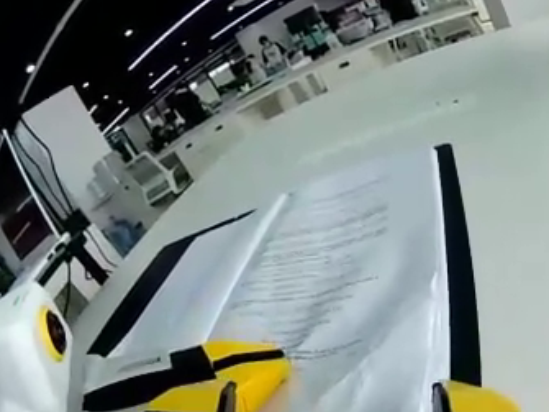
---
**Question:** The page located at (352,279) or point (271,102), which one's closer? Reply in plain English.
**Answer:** The page located at (352,279), by the look of it.

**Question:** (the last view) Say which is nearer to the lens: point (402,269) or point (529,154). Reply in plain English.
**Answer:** That would be point (402,269).

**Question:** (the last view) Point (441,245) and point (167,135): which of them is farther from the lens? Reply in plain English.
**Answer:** That's point (167,135).

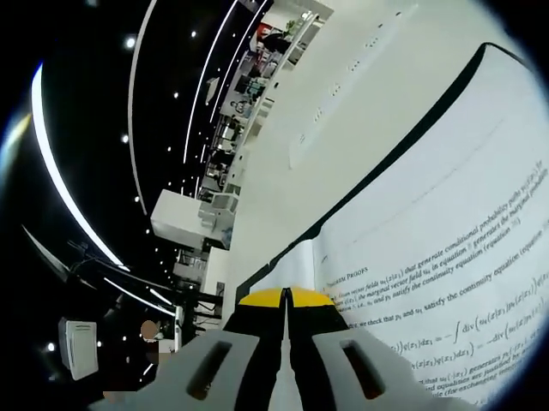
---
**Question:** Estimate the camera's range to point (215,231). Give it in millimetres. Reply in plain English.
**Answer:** Roughly 4011 mm.

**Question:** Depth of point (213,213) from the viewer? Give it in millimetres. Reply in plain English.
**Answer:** Roughly 3496 mm from the viewpoint.

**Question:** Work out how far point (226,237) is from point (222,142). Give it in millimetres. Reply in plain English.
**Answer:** It comes to 3097 mm.

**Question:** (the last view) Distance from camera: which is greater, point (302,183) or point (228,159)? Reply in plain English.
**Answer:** Point (228,159) is deeper.

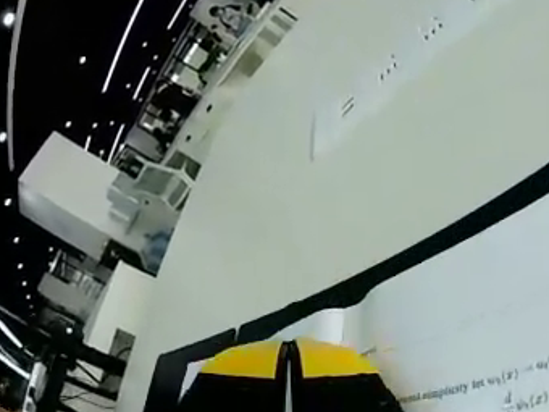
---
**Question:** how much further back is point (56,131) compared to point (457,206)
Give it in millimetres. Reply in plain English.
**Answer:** Point (56,131) is 4041 mm farther back.

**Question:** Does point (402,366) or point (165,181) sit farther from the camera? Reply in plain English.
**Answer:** That's point (165,181).

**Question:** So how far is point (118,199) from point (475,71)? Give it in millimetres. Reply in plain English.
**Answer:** My estimate is 3855 mm.

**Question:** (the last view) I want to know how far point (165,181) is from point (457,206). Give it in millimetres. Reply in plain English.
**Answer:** Around 3164 mm.

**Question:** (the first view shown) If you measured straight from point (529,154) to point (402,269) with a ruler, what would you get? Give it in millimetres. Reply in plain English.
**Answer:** ~168 mm

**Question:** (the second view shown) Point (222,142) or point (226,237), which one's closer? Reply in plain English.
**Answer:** Point (226,237), I think.

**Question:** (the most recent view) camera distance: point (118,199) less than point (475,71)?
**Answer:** no

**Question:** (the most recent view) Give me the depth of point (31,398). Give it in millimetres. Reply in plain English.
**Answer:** Looks like 321 mm.

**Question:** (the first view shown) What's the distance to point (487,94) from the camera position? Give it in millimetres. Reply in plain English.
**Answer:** Its depth is about 398 mm.

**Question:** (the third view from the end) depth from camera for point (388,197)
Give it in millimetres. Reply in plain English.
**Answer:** Estimated at 295 mm.

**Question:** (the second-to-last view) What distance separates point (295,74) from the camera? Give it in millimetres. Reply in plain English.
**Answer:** Roughly 479 mm from the viewpoint.

